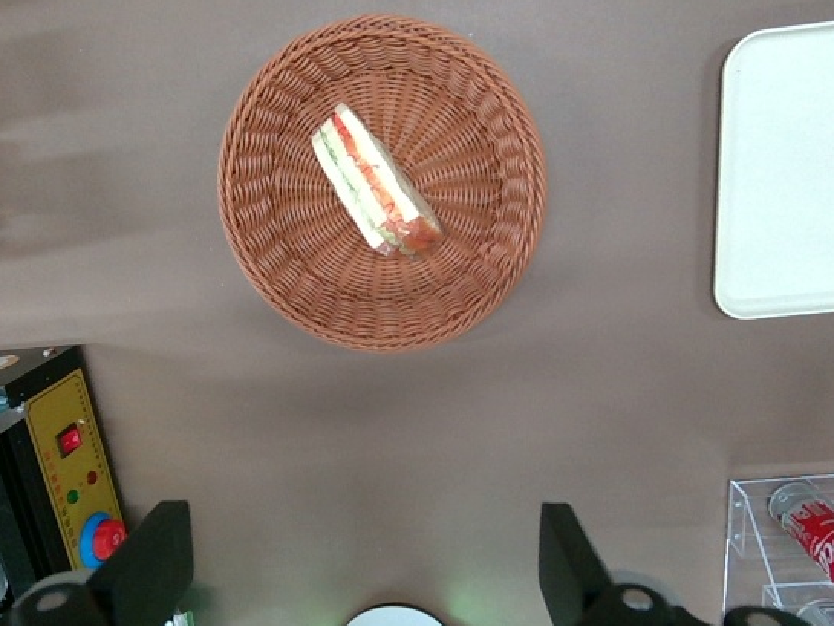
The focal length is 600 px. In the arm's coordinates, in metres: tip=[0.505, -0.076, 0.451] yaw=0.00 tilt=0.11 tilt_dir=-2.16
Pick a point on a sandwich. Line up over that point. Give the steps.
Sandwich: at (395, 218)
Spot straight below the gripper: (427, 260)
Offset right in the image ~ -0.020 m
Offset up in the image ~ 0.052 m
Image right, in the arm's axes = (cos(yaw), sin(yaw)) = (cos(0.00), sin(0.00)) = (1.000, 0.000)
Image up, in the arm's axes = (-sin(yaw), cos(yaw)) = (0.000, 1.000)
Move = offset right * image right + offset up * image up = -0.020 * (1.000, 0.000) + 0.052 * (0.000, 1.000) = (-0.020, 0.052) m
New position = tip + move = (0.505, -0.076) + (-0.020, 0.052) = (0.485, -0.024) m
Length of the move = sqrt((-0.020)**2 + 0.052**2) = 0.056 m
Lined up before moving (within 0.02 m)? 0.056 >= 0.02, so no
